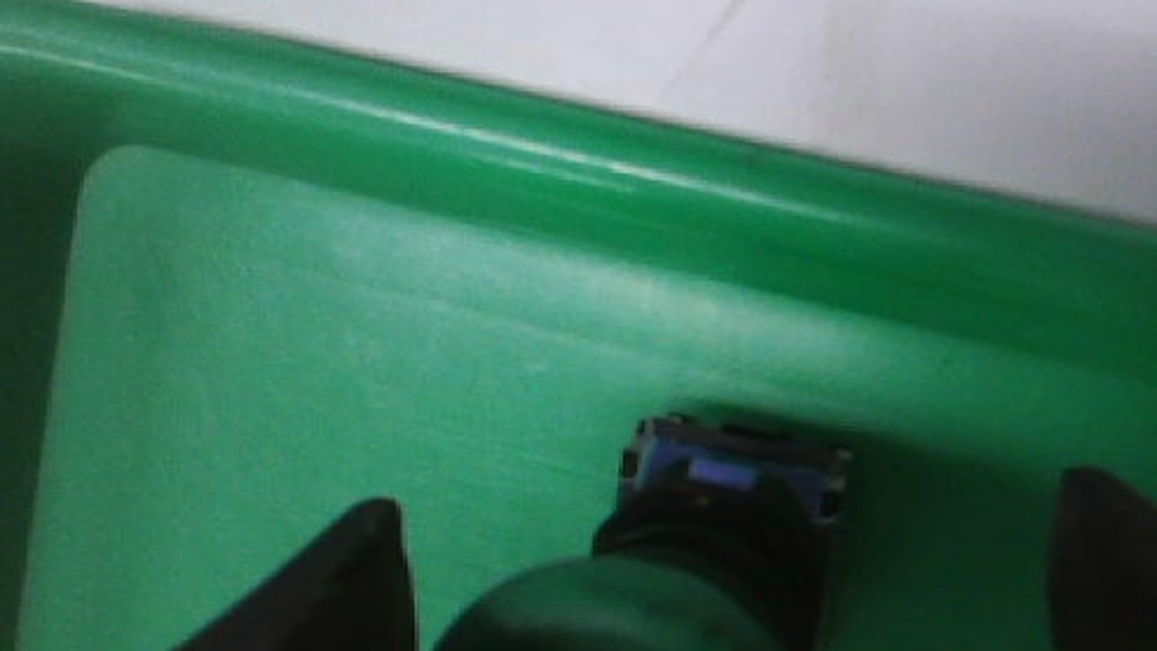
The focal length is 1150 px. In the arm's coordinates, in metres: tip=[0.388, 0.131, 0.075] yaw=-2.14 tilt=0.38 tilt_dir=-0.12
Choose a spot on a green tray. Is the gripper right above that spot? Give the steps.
Green tray: at (359, 275)
Going straight down, the gripper lands at: (748, 575)
Gap right in the image ≈ -0.072 m
Gap up in the image ≈ 0.029 m
Image right, in the arm's axes = (cos(yaw), sin(yaw)) = (cos(-2.14), sin(-2.14)) = (-0.539, -0.842)
Image up, in the arm's axes = (-sin(yaw), cos(yaw)) = (0.842, -0.539)
Move = gap right × image right + gap up × image up = -0.072 × (-0.539, -0.842) + 0.029 × (0.842, -0.539) = (0.063, 0.045) m
New position = tip + move = (0.388, 0.131) + (0.063, 0.045) = (0.451, 0.176) m
Length of the move = √(0.063² + 0.045²) = 0.077 m
Lined up (within 0.02 m)? 0.077 ≥ 0.02, so no
